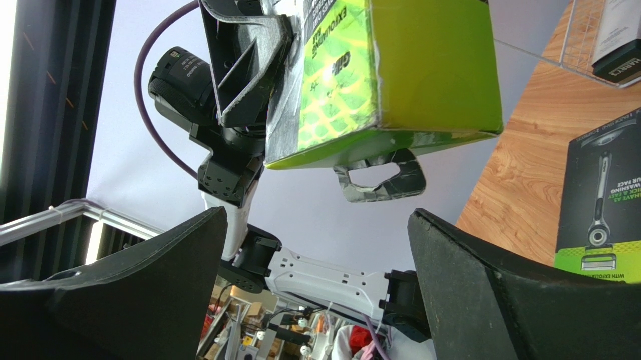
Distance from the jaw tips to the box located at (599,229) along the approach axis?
7.0 centimetres
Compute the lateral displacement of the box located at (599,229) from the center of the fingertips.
26.2 centimetres right
